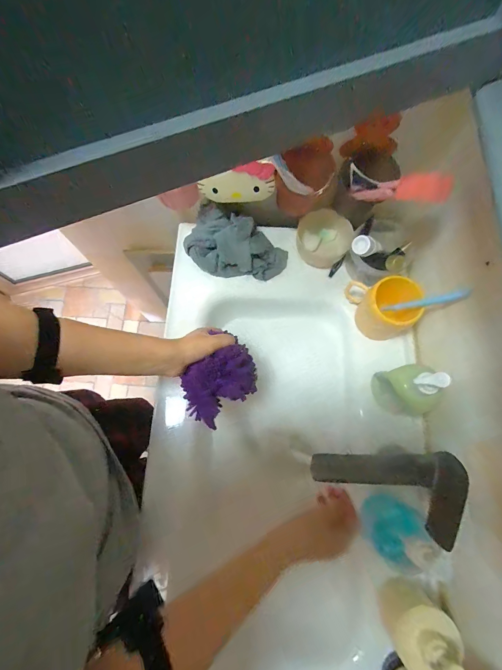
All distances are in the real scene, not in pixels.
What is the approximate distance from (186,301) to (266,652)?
2.039 feet

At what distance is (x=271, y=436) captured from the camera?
0.61m

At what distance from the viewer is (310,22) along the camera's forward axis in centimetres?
18.0

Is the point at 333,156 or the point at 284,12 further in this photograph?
the point at 333,156

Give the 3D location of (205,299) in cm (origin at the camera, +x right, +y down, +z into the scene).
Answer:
(-9.3, -7.3, 62.3)

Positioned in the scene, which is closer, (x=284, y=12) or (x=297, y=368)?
(x=284, y=12)

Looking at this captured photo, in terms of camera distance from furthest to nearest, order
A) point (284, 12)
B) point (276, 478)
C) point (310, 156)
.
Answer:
point (276, 478), point (310, 156), point (284, 12)

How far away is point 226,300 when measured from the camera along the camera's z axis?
62.5 cm

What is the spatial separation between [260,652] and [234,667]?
0.05m

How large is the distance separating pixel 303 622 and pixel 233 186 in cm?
73.8

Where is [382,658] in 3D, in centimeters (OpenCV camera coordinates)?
(19.1, 46.8, 43.9)

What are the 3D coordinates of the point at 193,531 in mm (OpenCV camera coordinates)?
(-107, 366, 564)

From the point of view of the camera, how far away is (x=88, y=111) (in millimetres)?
177

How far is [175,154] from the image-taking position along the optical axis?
0.755 ft

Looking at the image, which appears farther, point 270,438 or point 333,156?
point 270,438

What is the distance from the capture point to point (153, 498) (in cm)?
57.9

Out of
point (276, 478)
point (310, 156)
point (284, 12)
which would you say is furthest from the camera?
point (276, 478)

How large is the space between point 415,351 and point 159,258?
0.72 meters

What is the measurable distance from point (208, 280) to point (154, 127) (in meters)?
0.40

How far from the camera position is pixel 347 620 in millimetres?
490

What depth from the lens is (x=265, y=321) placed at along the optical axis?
0.63 meters

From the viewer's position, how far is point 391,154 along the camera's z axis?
50.1cm

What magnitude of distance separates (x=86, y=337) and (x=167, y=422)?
11.76 inches
